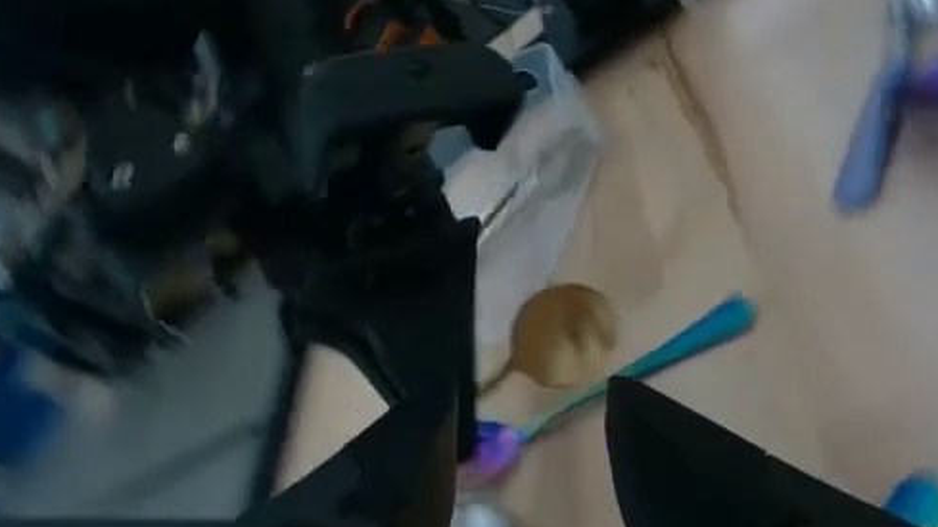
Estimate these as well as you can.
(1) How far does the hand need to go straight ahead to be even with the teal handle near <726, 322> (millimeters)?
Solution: 177 mm
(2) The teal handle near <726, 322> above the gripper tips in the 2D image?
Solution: yes
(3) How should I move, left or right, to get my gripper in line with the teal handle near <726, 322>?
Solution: right
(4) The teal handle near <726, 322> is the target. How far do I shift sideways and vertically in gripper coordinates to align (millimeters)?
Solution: 103 mm right; 54 mm down
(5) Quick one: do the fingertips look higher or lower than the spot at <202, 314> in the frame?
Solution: lower
